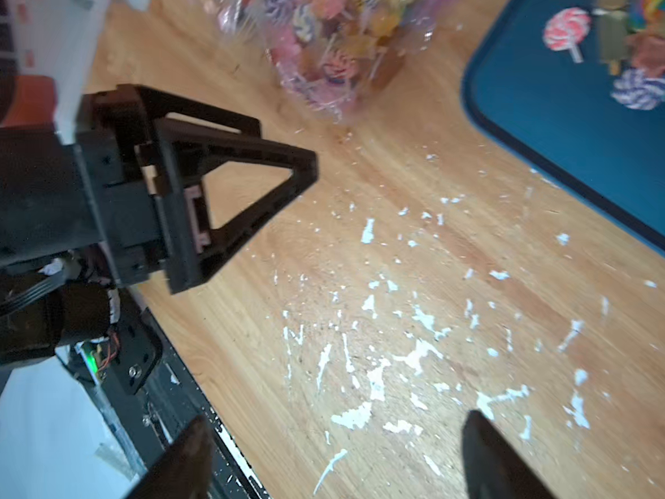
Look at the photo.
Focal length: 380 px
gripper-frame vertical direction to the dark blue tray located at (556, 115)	up
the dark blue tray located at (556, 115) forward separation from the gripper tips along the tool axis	19 cm
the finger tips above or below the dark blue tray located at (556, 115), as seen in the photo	below
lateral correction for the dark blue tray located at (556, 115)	right
